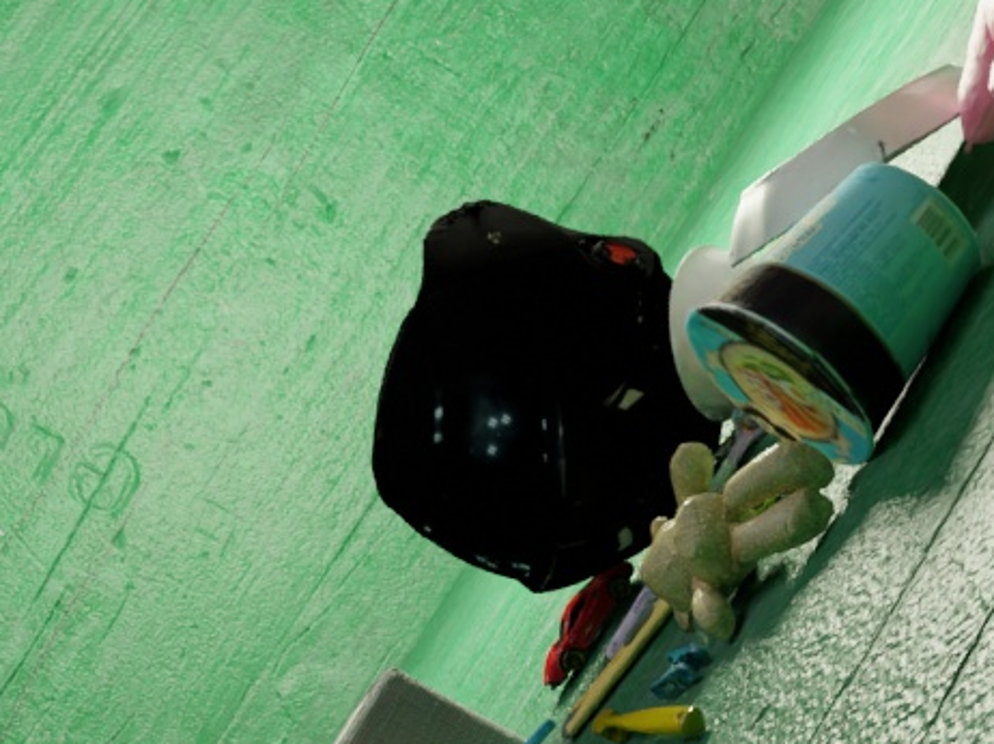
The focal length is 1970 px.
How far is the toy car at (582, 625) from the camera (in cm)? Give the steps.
Edges: (630, 566), (543, 685)
Real span ≈ 10.4 cm
Span in the image = sqrt((630 - 543)^2 + (685 - 566)^2) = 147 px
Depth = focal length * real span / span in the image = 1970 * 10.4 / 147 = 139.4 cm
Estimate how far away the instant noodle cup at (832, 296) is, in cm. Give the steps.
Edges: (903, 168), (758, 425)
Real span ≈ 14.4 cm
Span in the image = sqrt((903 - 758)^2 + (425 - 168)^2) = 295 px
Depth = focal length * real span / span in the image = 1970 * 14.4 / 295 = 96.2 cm
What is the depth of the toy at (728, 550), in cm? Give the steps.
Edges: (822, 455), (677, 619)
Real span ≈ 11.1 cm
Span in the image = sqrt((822 - 677)^2 + (619 - 455)^2) = 219 px
Depth = focal length * real span / span in the image = 1970 * 11.1 / 219 = 99.8 cm
